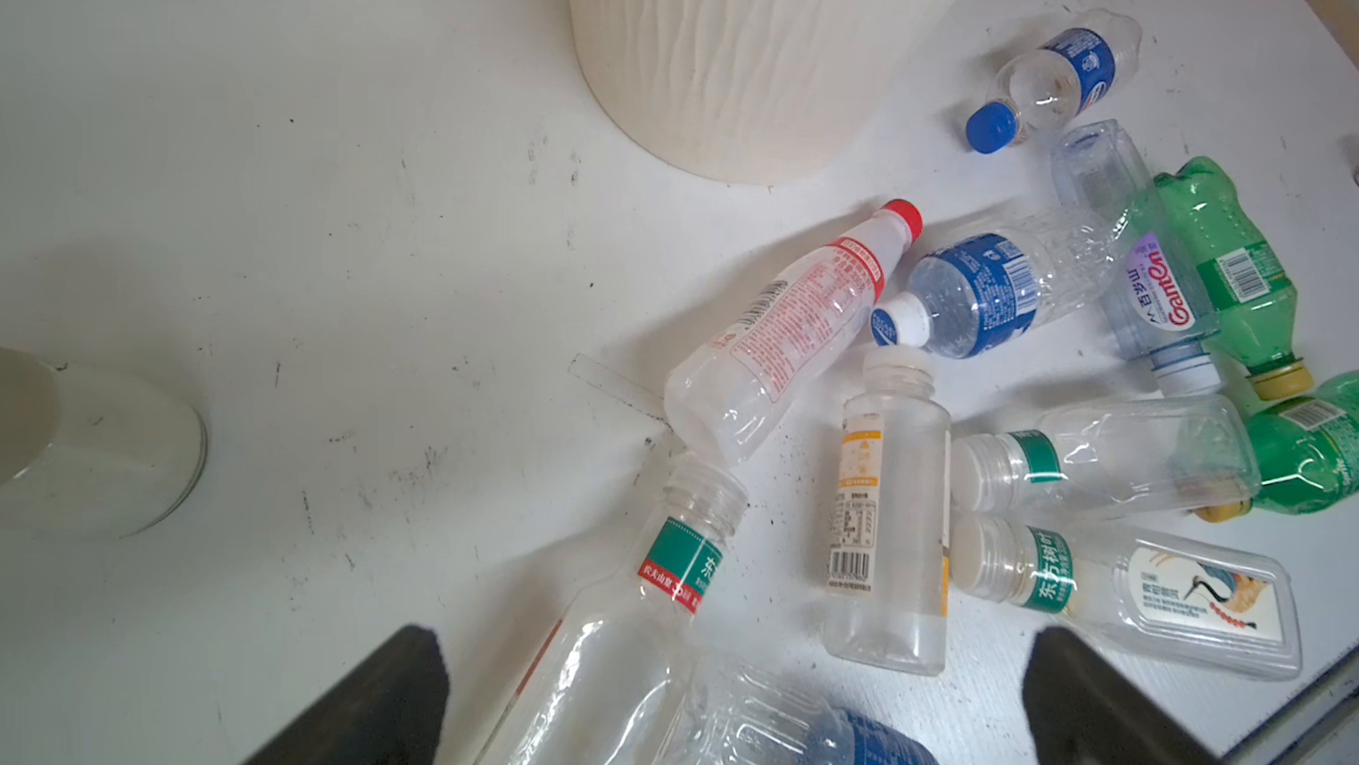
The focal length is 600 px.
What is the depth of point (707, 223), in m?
0.38
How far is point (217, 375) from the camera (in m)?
0.29
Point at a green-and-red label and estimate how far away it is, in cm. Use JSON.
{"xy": [682, 561], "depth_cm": 26.6}
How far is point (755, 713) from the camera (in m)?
0.25
